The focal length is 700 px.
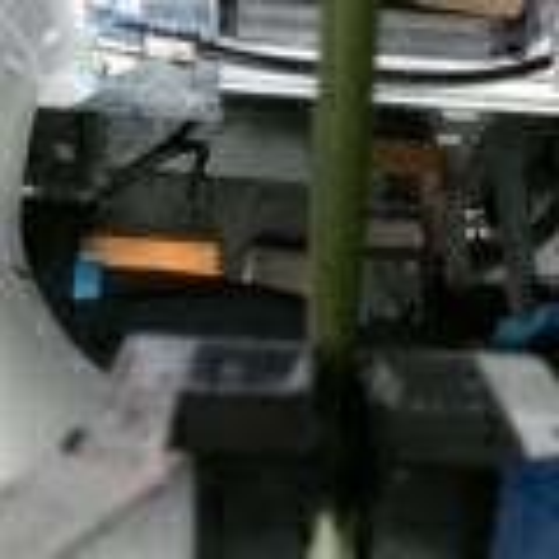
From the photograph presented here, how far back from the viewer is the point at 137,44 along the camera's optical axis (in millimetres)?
434

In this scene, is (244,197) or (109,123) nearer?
(109,123)

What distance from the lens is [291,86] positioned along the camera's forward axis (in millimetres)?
583

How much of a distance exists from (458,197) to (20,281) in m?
1.704

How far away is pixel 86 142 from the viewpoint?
5.325ft

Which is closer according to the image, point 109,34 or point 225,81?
point 109,34

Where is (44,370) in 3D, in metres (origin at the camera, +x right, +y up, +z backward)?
(-0.091, -0.024, -0.252)

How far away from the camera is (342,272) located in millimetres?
72

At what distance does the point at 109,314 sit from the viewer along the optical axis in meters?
1.016

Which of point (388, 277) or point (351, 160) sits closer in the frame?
point (351, 160)

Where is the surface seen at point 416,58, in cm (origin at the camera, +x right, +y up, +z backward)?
(8.8, 18.8, -54.9)

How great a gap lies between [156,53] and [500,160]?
965mm

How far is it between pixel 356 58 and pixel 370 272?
6.689 ft

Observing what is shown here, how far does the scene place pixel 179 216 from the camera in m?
2.026

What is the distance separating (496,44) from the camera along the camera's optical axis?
55.4 cm

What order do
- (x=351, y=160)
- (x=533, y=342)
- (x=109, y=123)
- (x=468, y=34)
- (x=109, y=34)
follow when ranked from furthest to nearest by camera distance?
(x=109, y=123) > (x=533, y=342) > (x=468, y=34) > (x=109, y=34) > (x=351, y=160)

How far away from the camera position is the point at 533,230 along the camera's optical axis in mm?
1744

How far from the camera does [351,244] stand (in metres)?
0.071

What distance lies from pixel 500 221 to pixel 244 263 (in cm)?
105.7

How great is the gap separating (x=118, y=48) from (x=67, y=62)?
34 mm

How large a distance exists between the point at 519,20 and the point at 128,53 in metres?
0.311

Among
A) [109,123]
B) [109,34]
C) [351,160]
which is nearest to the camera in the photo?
[351,160]

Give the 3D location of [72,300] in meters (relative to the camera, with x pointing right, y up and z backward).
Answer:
(-0.341, 0.002, -1.052)
